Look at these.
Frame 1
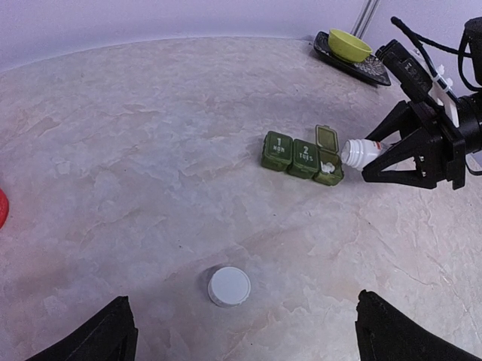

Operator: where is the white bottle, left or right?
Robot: right
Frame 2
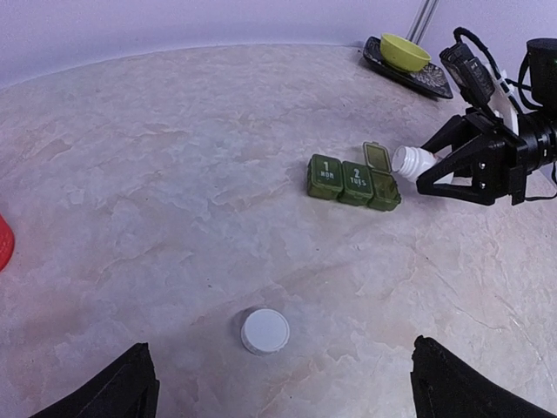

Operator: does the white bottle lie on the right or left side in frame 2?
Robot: right
